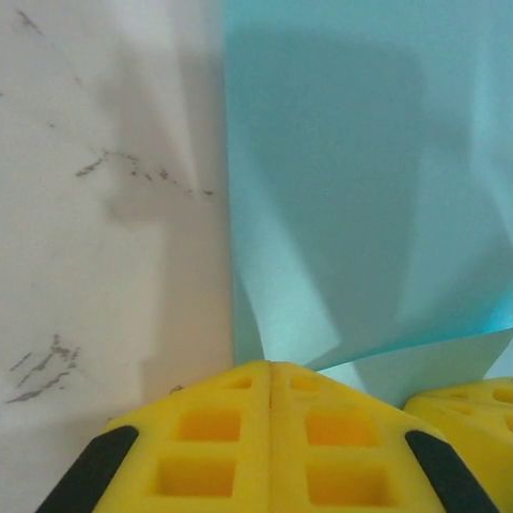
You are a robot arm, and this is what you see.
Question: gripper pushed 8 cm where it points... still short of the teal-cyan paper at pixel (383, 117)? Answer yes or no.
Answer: no

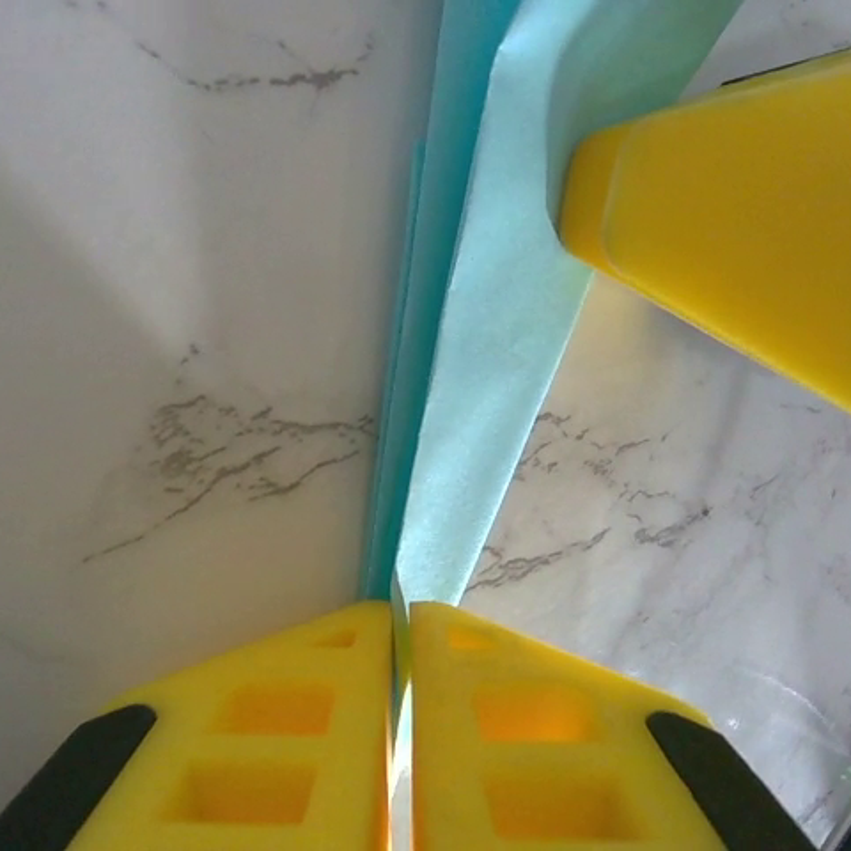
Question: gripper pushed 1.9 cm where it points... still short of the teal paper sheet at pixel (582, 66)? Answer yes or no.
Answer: yes

